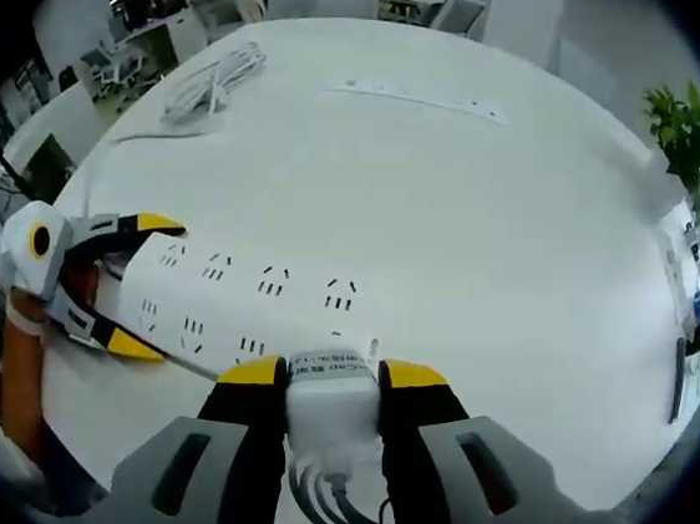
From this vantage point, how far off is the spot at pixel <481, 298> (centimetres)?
20.6 cm.
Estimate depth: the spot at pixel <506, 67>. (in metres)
Its depth is about 0.513 m.
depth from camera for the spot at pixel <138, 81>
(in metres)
Roughly 1.750 m from the viewpoint.
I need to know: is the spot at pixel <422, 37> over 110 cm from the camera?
no
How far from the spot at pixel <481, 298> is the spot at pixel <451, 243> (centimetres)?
Somewhere around 5.7 cm.
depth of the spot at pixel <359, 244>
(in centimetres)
Its depth is about 22.4 cm.
